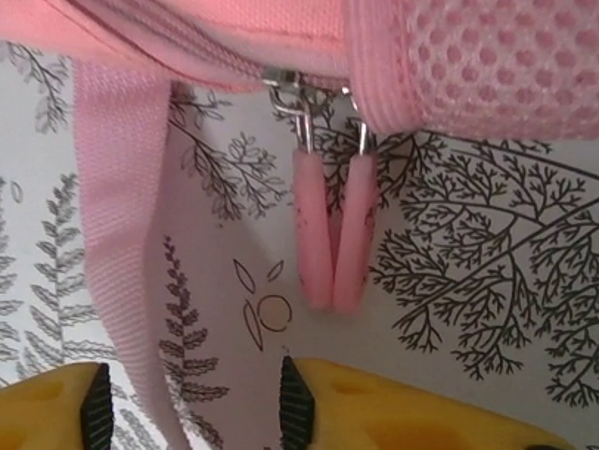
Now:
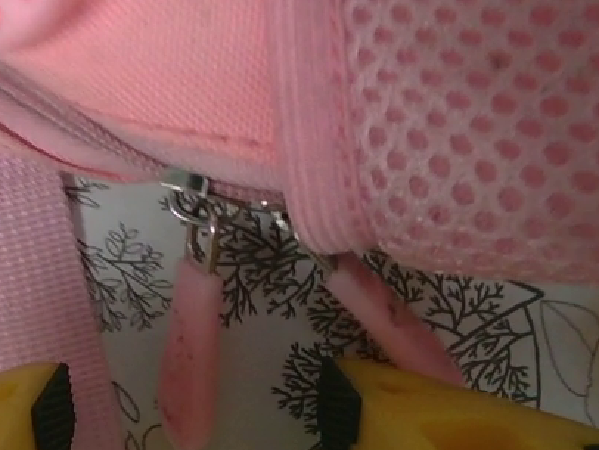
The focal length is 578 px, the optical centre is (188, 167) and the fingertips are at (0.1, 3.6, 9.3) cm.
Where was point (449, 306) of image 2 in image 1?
[531, 198]
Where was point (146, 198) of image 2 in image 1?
[263, 111]
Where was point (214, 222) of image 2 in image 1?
[308, 111]
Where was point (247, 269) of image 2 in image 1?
[346, 167]
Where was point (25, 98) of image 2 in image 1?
[158, 25]
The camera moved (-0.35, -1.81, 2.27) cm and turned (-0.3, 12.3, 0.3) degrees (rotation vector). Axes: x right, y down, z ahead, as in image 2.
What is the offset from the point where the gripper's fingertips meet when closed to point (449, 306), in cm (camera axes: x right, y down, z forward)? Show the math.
In image 1: (531, 198)
Lens distortion: small
With the camera's turn undone = (531, 198) rotated by (0.3, -12.3, -0.3) degrees = (380, 191)
Shift in y = 191 - 306 = -115 px
Pixels from centre = 191 - 167 = 24 px
Depth = (focal length × move down - pixels from centre × move ahead) / shift = (578 × (-1.81) - 24 × 2.27) / (-115) = (-1046.18 - 54.48) / (-115) = -1100.66 / (-115) = 9.6 cm
Right of the camera = (x - centre x) × depth / focal length = (449 - 188) × 9.6 / 578 = 4.3 cm
Down from the camera = (y - centre y) × depth / focal length = (306 - 167) × 9.6 / 578 = 2.3 cm
From the fingertips = (right, down, depth) - fingertips = (4.3, 2.3, 9.6) - (0.1, 3.6, 9.3) = (4.2, -1.3, 0.3) cm
Would closing now pinch that exact spot? maybe
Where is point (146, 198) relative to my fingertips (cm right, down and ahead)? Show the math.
In image 1: (263, 111)
Lens distortion: small
With the camera's turn undone = (263, 111) rotated by (0.3, -12.3, -0.3) degrees = (138, 108)
Shift in y = 108 - 198 = -90 px
Pixels from centre = 108 - 167 = -59 px
Depth = (focal length × move down - pixels from centre × move ahead) / shift = (578 × (-1.81) - (-59) × 2.27) / (-90) = (-1046.18 - (-133.93)) / (-90) = -912.25 / (-90) = 10.1 cm
Right of the camera = (x - centre x) × depth / focal length = (146 - 188) × 10.1 / 578 = -0.7 cm
Down from the camera = (y - centre y) × depth / focal length = (198 - 167) × 10.1 / 578 = 0.5 cm
From the fingertips = (right, down, depth) - fingertips = (-0.7, 0.5, 10.1) - (0.1, 3.6, 9.3) = (-0.8, -3.1, 0.8) cm
Would closing now pinch that exact spot? no
